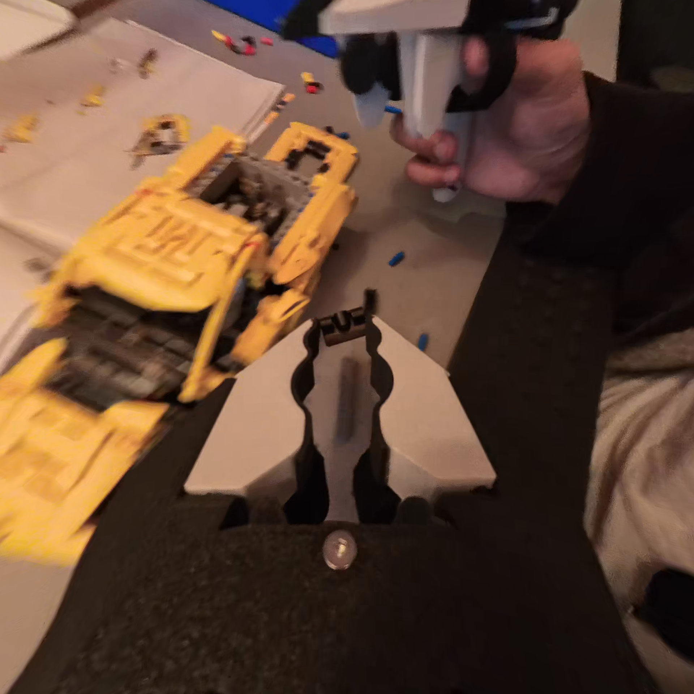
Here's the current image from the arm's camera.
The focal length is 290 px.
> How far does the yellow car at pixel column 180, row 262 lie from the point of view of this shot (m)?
Somewhere near 0.140 meters.
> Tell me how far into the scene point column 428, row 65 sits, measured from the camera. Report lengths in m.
Estimated at 0.137 meters.
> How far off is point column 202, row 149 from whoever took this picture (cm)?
The camera is 19.5 centimeters from point column 202, row 149.
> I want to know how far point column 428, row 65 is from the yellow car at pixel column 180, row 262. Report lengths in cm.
That's roughly 15.0 centimeters.
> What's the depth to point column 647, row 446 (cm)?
About 17.9 centimeters from the camera.
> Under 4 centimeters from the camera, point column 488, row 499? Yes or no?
No.
